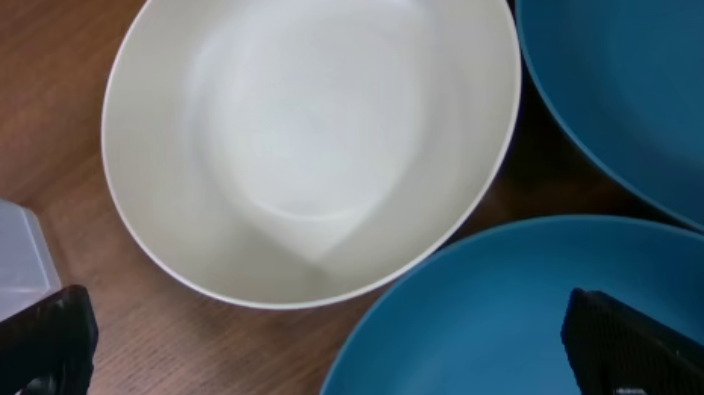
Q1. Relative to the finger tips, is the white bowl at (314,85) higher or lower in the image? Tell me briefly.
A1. The white bowl at (314,85) is higher in the image.

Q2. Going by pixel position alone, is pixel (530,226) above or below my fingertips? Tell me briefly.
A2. Pixel (530,226) appears above the fingertips in the picture.

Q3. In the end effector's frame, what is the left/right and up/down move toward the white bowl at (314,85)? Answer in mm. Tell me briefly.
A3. Go 17 millimeters left and 20 millimeters down.

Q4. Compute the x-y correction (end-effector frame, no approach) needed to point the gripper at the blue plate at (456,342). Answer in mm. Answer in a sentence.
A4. Centering the claw on the blue plate at (456,342) means moving it 48 millimeters right and 95 millimeters down.

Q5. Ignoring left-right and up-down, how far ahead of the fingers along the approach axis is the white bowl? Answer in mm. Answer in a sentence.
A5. Moving straight along its axis, the tool tip reaches the level of the white bowl after 190 millimeters.

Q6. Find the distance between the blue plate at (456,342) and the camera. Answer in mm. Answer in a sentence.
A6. The distance from the camera to the blue plate at (456,342) is 206 millimeters.

